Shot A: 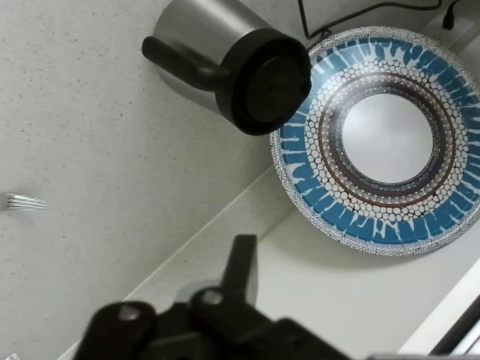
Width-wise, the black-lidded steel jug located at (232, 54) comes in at 130 mm.
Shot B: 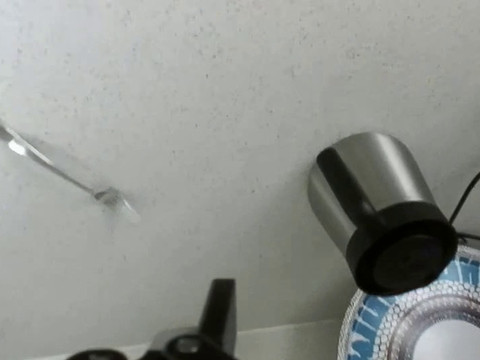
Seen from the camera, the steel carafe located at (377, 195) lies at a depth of 577 mm.
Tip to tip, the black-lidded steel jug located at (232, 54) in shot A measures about 216 mm.
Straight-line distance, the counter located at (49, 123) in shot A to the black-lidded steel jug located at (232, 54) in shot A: 254 mm.
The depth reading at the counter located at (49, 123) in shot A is 590 mm.
